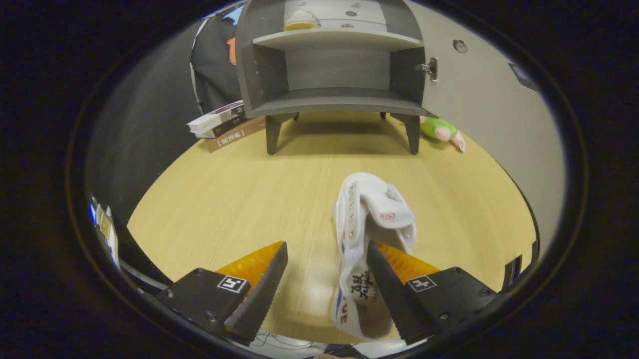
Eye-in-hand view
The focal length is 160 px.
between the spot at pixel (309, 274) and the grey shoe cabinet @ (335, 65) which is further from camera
grey shoe cabinet @ (335, 65)
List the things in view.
Grey cabinet, white cloth item, books, green and pink toy, gripper fingers, table
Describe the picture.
A gripper with black and orange fingers reaches toward a white fabric item with printed markings on a light wooden table, with a small grey cabinet behind it.
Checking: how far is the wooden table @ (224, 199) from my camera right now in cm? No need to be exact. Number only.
26
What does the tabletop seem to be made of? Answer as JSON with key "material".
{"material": "wood"}
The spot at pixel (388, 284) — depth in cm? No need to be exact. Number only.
8
